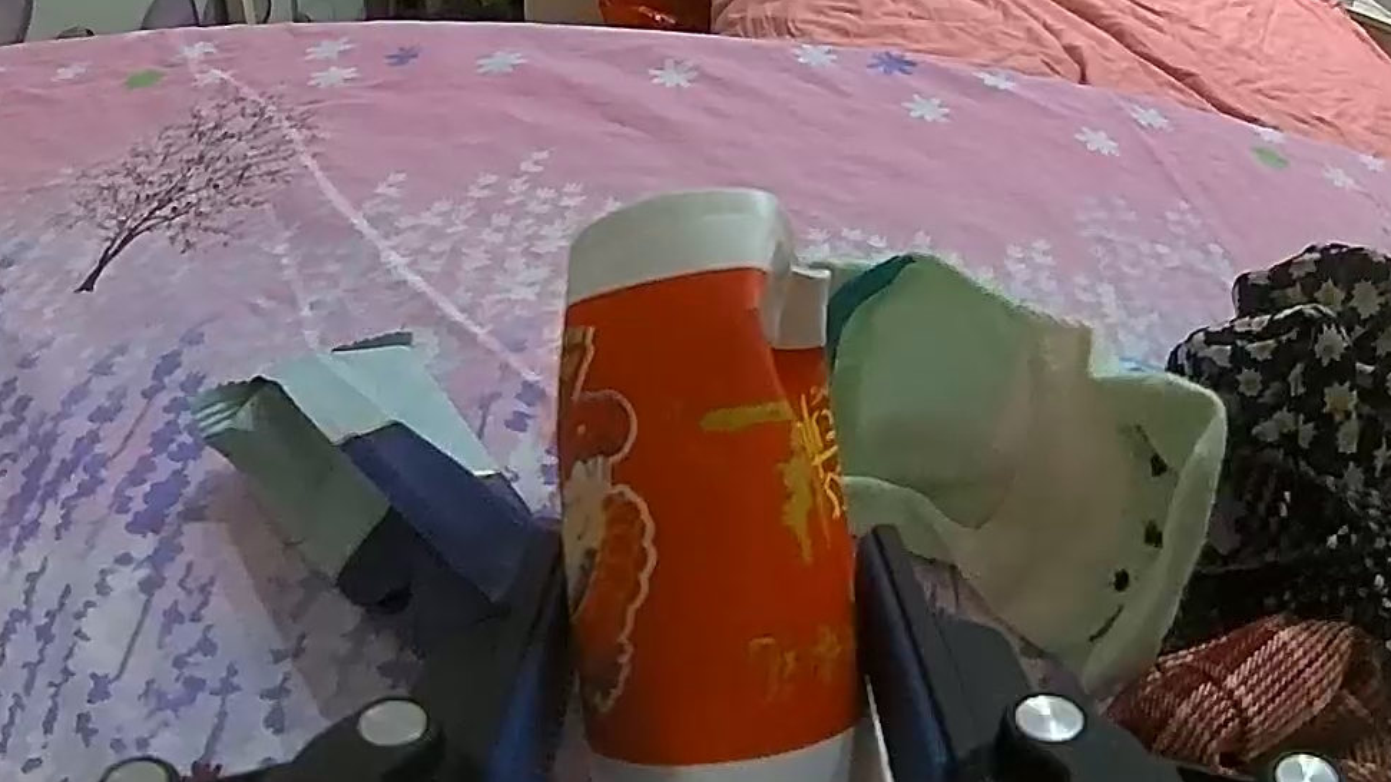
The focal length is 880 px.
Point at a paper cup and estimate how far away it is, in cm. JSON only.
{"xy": [709, 499], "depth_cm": 9.5}
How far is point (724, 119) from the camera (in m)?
0.340
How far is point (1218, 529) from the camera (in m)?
0.182
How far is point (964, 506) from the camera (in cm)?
19.0
